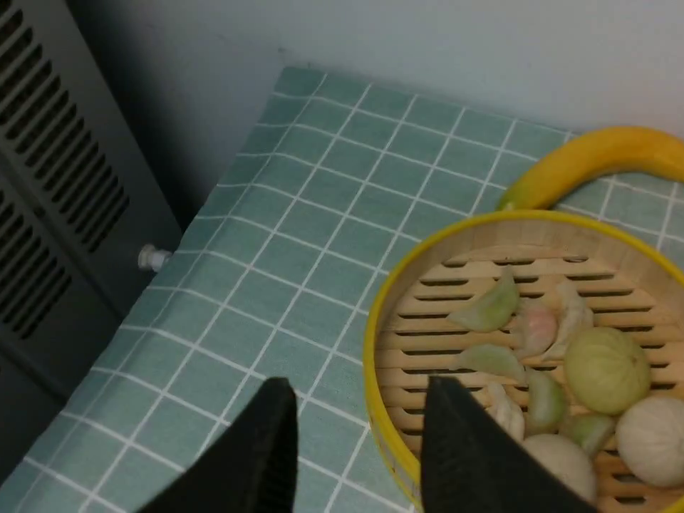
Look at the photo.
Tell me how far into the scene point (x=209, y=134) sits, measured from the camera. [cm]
85.8
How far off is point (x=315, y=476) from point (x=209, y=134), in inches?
22.4
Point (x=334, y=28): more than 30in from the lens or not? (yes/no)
no
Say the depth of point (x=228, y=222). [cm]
53.3
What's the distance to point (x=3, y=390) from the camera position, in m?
0.683
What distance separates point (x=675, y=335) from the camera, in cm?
43.3
